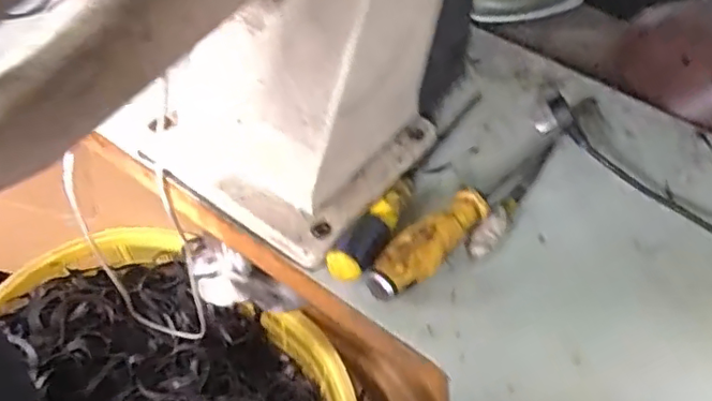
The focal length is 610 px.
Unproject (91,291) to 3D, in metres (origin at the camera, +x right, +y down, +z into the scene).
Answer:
(-0.424, 0.146, 0.981)

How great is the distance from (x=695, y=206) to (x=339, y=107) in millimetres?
325

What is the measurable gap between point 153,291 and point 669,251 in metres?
0.781

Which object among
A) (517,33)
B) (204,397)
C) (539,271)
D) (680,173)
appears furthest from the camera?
(204,397)

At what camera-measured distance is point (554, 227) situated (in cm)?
48.7

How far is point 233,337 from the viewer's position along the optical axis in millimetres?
971

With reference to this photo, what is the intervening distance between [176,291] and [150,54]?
0.745m

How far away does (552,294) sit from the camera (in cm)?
45.0

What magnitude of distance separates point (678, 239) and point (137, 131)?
0.452 metres

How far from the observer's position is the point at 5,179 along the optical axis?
11.90 inches

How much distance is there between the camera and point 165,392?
0.923 meters

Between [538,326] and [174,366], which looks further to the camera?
[174,366]

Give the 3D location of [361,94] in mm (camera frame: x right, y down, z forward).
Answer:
(4, -75, 436)

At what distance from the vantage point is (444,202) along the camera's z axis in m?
0.483

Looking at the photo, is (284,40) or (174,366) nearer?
(284,40)

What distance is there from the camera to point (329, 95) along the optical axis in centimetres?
41.5

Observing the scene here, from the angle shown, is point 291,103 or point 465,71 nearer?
point 291,103

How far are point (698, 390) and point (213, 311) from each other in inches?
28.16

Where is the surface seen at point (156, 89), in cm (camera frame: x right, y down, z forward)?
(-16.4, -9.1, 50.0)

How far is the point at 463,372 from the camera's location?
1.337 ft

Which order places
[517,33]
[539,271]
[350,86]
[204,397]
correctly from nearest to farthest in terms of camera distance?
[350,86]
[539,271]
[517,33]
[204,397]

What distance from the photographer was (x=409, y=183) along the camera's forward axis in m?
0.486

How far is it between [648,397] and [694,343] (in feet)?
0.203
